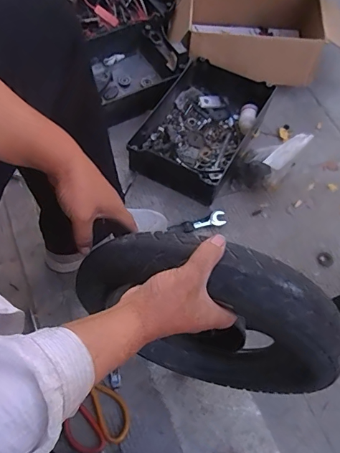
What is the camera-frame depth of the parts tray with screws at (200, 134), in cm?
92.5
